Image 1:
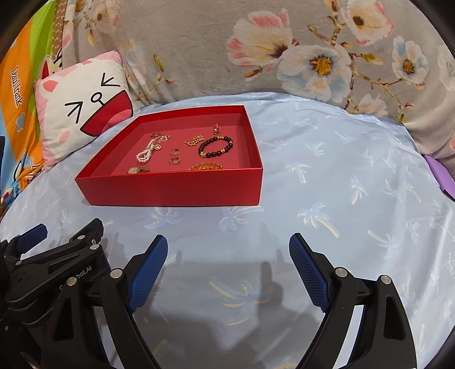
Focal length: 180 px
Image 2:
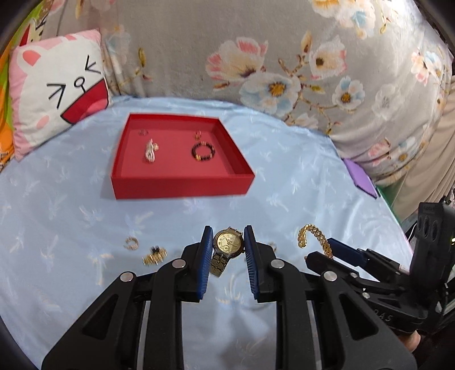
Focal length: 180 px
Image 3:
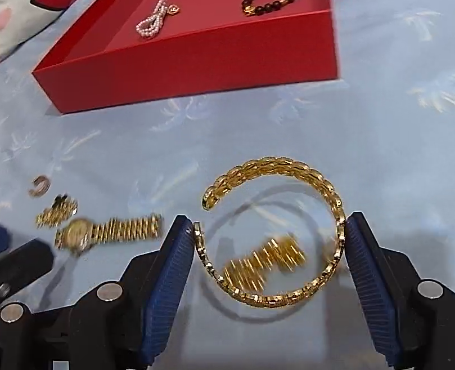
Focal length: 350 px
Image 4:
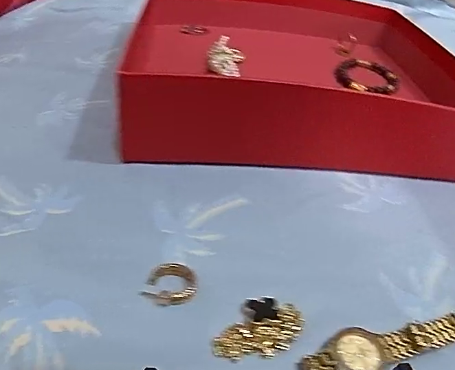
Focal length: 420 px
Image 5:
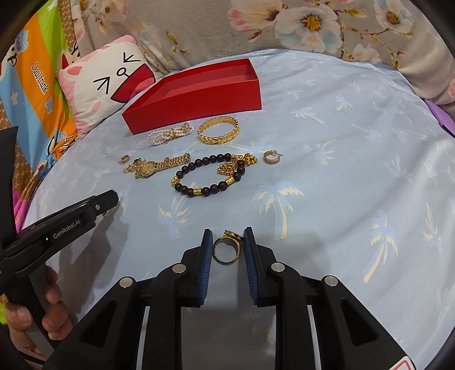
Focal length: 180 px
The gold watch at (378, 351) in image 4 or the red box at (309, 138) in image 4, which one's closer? gold watch
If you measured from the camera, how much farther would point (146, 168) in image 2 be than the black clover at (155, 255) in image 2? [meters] 0.110
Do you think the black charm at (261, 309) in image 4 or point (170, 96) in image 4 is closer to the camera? black charm at (261, 309) in image 4
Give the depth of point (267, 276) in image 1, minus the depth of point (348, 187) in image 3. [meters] -0.028
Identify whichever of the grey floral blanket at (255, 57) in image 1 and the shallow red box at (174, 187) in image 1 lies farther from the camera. grey floral blanket
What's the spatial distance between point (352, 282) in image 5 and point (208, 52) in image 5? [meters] 0.707
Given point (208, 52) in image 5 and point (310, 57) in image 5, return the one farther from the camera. point (208, 52) in image 5
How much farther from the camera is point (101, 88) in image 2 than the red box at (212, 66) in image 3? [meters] 0.151
